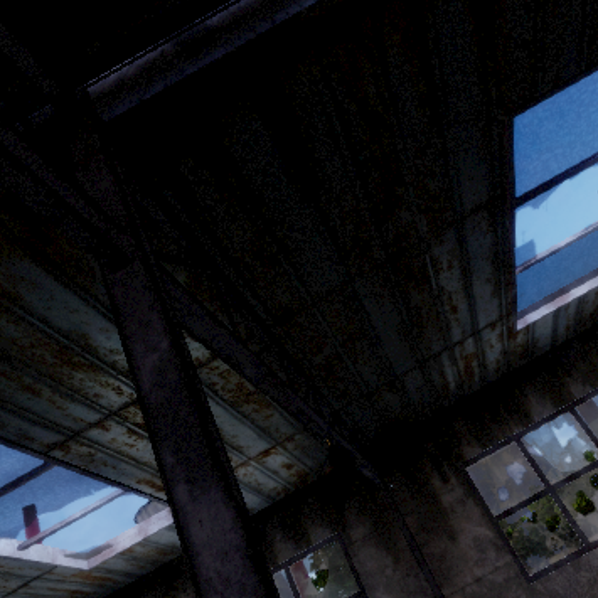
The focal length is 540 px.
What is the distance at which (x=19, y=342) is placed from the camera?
194 inches

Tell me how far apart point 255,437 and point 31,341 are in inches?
149

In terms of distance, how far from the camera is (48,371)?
5334 mm

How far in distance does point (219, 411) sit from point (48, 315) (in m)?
2.81

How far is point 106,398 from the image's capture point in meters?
5.97

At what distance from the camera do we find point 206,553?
79.9 inches

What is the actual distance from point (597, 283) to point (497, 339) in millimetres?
1818

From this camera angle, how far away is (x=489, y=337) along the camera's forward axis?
8429 mm

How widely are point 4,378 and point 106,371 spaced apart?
906mm

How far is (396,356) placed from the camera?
25.4ft

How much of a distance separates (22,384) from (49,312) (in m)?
1.02

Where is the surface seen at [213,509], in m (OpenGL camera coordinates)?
(-0.33, -0.82, -2.10)

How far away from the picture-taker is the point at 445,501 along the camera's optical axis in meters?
9.16

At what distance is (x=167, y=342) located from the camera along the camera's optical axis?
2508 mm

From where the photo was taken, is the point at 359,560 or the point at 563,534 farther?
the point at 563,534

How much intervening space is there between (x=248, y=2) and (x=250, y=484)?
749 cm

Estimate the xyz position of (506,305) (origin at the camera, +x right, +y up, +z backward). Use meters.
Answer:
(3.10, -0.12, -7.87)

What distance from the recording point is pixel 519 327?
851 centimetres

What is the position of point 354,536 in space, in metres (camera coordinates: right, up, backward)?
(1.00, -4.21, -9.36)
